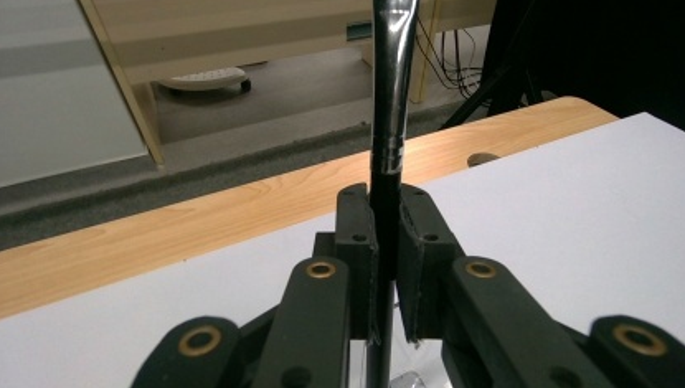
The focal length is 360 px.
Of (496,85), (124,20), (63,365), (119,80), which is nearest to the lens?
(63,365)

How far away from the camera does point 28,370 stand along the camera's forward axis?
23.8cm

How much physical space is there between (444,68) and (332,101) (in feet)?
2.088

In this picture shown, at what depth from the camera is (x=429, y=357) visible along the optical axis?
244 millimetres

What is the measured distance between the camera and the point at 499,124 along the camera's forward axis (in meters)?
0.493

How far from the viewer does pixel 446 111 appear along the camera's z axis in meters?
1.698

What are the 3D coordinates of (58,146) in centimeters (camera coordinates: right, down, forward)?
(-92.5, -15.6, 116.1)

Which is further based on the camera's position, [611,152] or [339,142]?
[339,142]

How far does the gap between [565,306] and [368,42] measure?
1.357 meters

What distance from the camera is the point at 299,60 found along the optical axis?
6.761 ft

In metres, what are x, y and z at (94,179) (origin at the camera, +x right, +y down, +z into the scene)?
(-0.909, -0.054, 1.310)

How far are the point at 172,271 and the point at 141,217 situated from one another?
0.102m

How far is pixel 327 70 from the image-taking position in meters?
1.969

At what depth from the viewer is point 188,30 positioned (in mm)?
1128

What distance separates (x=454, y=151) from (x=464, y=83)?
156.6cm

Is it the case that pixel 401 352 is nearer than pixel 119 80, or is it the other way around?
pixel 401 352

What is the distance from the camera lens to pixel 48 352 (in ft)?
0.811
